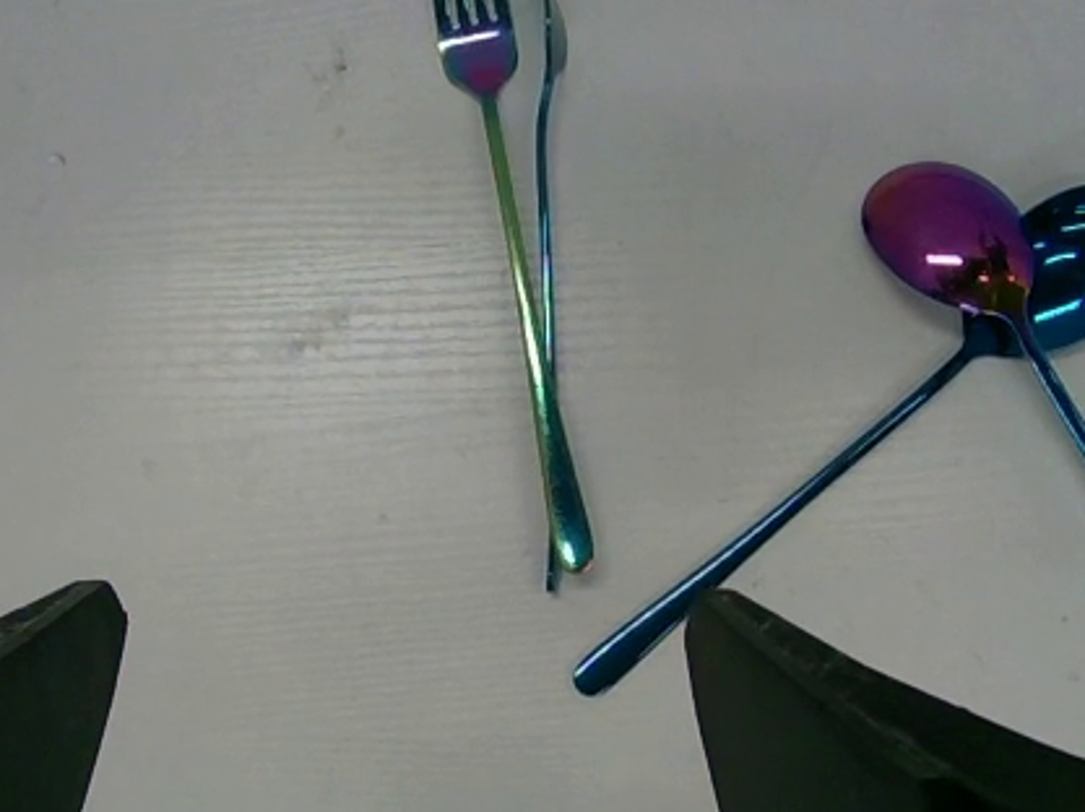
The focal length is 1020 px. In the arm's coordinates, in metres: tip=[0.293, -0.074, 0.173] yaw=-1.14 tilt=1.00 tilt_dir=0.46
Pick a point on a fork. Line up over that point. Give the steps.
Fork: pixel (469, 6)
Where the gripper would land: (455, 608)
Offset right in the picture ≈ 0.006 m
Offset up in the picture ≈ 0.185 m
Picture right, in the arm's axes = (cos(yaw), sin(yaw)) = (cos(-1.14), sin(-1.14)) = (0.418, -0.909)
Picture up, in the arm's axes = (-sin(yaw), cos(yaw)) = (0.909, 0.418)
Move = offset right × picture right + offset up × picture up = 0.006 × (0.418, -0.909) + 0.185 × (0.909, 0.418) = (0.171, 0.072) m
Target = tip + move = (0.293, -0.074) + (0.171, 0.072) = (0.464, -0.002) m
Length of the move = √(0.171² + 0.072²) = 0.186 m
Lined up before the move (within 0.02 m)? 0.186 ≥ 0.02, so no
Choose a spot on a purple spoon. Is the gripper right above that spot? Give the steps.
Purple spoon: pixel (945, 227)
Where the gripper would land: (455, 608)
Offset right in the picture ≈ 0.141 m
Offset up in the picture ≈ 0.107 m
Picture right, in the arm's axes = (cos(yaw), sin(yaw)) = (cos(-1.14), sin(-1.14)) = (0.418, -0.909)
Picture up, in the arm's axes = (-sin(yaw), cos(yaw)) = (0.909, 0.418)
Move = offset right × picture right + offset up × picture up = 0.141 × (0.418, -0.909) + 0.107 × (0.909, 0.418) = (0.156, -0.083) m
Target = tip + move = (0.293, -0.074) + (0.156, -0.083) = (0.449, -0.157) m
Length of the move = √(0.156² + (-0.083)²) = 0.177 m
Lined up (within 0.02 m)? 0.177 ≥ 0.02, so no
